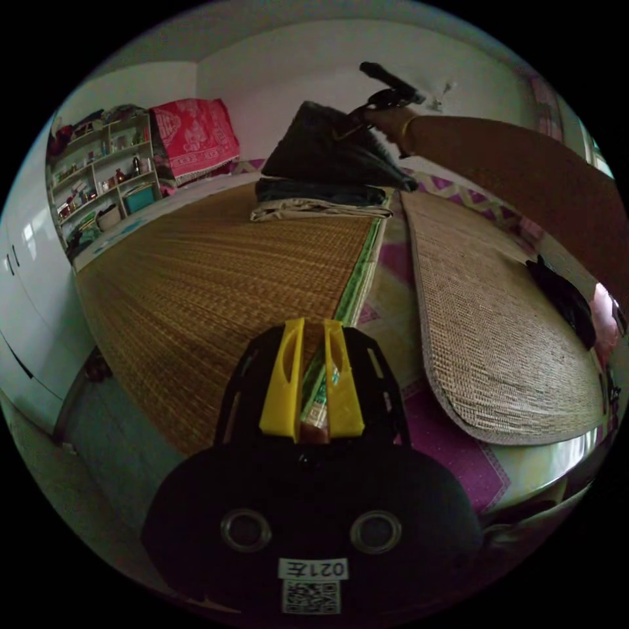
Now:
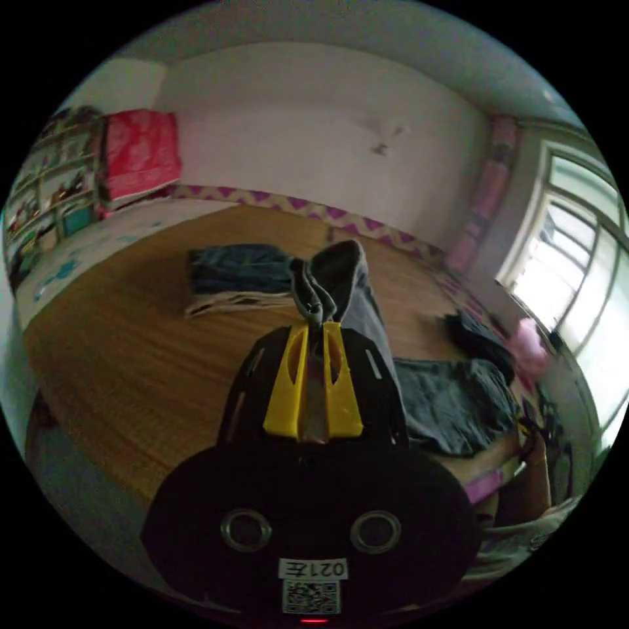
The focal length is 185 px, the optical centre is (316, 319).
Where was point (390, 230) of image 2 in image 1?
[459, 188]
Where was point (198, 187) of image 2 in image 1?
[259, 161]
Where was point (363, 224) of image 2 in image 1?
[431, 182]
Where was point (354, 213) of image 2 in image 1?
[421, 172]
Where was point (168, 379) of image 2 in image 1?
[220, 259]
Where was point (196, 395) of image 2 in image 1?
[247, 268]
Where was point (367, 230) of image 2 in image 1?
[435, 189]
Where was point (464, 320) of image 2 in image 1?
[548, 265]
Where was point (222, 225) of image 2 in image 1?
hidden
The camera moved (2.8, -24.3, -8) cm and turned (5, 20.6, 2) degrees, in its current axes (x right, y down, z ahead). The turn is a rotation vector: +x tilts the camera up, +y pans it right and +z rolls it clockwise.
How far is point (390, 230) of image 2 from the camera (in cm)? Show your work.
Match in image 1: (459, 188)
Lens distortion: too large to triangulate
Depth ≈ 202.1 cm
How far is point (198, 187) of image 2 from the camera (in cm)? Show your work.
Match in image 1: (259, 161)
Lens distortion: too large to triangulate
Depth ≈ 172.4 cm
